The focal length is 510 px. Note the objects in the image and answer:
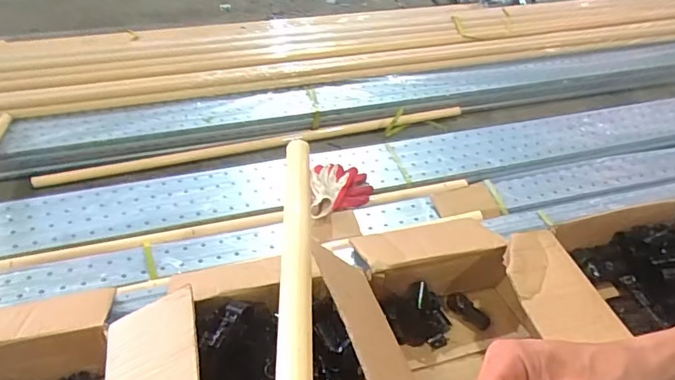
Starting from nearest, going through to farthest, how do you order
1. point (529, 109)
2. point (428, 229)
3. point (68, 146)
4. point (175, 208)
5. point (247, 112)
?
1. point (428, 229)
2. point (175, 208)
3. point (68, 146)
4. point (247, 112)
5. point (529, 109)

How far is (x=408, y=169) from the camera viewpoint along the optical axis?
122.5 centimetres

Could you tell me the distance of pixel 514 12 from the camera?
71.32 inches

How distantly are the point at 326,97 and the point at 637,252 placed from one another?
2.829ft

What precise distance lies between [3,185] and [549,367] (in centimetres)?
135.6

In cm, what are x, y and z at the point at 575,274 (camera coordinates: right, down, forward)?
(39.0, 13.8, 83.4)

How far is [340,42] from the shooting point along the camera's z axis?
158.8 centimetres

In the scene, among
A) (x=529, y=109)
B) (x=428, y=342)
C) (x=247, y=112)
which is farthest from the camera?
(x=529, y=109)

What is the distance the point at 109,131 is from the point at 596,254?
3.734 feet

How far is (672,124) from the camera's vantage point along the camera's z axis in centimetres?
143.0

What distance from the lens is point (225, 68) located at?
4.748 feet

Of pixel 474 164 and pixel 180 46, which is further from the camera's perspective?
pixel 180 46

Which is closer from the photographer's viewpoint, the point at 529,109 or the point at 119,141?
the point at 119,141

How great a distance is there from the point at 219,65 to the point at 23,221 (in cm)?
65.6

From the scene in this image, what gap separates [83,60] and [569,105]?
1.493 metres

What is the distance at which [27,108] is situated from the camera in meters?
1.310

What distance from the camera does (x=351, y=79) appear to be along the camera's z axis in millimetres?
1504

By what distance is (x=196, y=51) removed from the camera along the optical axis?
145.3 cm

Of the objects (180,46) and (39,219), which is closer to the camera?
(39,219)

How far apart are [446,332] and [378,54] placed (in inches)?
37.66

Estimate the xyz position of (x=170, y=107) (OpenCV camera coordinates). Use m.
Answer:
(-0.449, -0.220, 1.368)

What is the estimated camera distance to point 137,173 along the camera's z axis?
131.3 cm

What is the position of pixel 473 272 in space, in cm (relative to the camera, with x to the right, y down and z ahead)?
(24.9, 15.1, 93.4)
